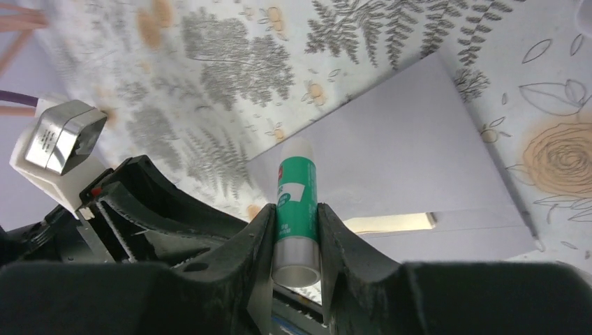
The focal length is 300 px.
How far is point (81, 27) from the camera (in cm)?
40.6
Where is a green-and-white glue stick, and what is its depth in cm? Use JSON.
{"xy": [297, 252], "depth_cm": 11.3}
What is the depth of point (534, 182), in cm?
16.2
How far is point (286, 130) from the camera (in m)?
0.261
